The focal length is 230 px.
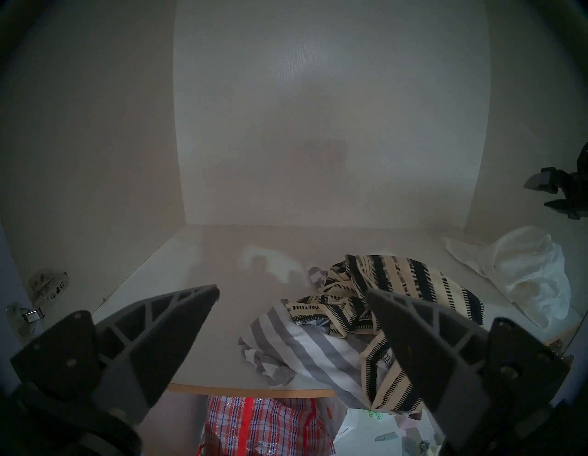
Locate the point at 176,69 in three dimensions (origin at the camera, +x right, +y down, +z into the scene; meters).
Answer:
(-0.316, -0.428, 0.539)

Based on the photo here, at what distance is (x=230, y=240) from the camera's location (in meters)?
0.603

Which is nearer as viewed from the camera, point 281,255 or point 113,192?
point 113,192

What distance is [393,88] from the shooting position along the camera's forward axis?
22.64 inches

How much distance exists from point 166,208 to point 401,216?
71.1cm

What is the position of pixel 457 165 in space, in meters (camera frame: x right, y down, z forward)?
(0.531, -0.197, 0.656)

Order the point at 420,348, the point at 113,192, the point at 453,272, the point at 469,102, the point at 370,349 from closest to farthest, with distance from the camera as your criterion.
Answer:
1. the point at 420,348
2. the point at 370,349
3. the point at 113,192
4. the point at 453,272
5. the point at 469,102

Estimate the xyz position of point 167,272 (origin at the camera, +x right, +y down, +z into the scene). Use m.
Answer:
(-0.259, 0.096, 0.447)

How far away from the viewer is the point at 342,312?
0.266 meters

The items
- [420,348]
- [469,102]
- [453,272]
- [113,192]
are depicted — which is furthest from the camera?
[469,102]

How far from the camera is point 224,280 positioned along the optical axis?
0.430 metres

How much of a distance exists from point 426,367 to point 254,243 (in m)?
0.545

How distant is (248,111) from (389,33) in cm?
44.8

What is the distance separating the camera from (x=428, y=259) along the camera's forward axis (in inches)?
21.02

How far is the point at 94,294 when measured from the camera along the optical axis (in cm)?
32.5

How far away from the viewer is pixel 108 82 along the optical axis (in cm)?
31.4

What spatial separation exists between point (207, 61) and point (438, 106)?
26.27 inches

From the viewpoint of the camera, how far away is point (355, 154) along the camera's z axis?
64.1cm

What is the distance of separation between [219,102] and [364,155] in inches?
17.18

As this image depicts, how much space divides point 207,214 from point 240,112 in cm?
31.8

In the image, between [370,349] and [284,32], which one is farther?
[284,32]

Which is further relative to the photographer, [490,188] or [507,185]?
[490,188]

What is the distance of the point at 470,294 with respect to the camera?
0.783 feet
